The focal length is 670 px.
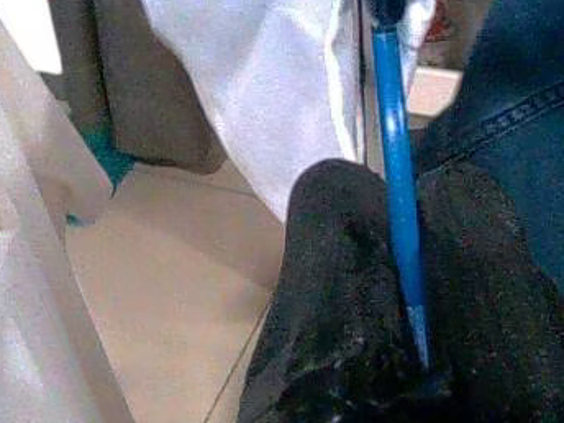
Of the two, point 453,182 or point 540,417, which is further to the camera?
point 453,182

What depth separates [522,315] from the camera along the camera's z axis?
64 mm

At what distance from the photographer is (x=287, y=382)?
0.060 m

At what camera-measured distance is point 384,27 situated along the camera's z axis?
0.081m

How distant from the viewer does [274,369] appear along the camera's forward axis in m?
0.063

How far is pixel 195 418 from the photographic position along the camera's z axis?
1027 millimetres

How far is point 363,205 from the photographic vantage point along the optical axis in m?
0.081

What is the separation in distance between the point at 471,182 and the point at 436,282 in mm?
20

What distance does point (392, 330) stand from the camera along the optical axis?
0.066m

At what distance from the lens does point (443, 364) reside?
64mm

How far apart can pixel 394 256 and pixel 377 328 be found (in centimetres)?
1.2

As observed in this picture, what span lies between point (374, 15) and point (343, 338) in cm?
4.1

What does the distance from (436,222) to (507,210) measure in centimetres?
1.0

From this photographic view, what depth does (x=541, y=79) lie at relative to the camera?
0.233 meters

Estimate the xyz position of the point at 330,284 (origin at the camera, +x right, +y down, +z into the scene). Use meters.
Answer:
(0.005, 0.007, 0.068)

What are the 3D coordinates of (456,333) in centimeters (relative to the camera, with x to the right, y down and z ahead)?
(1.7, 1.2, 6.4)

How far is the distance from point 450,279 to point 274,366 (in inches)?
0.81

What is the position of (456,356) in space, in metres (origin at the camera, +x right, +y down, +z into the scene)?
(0.017, 0.014, 0.063)
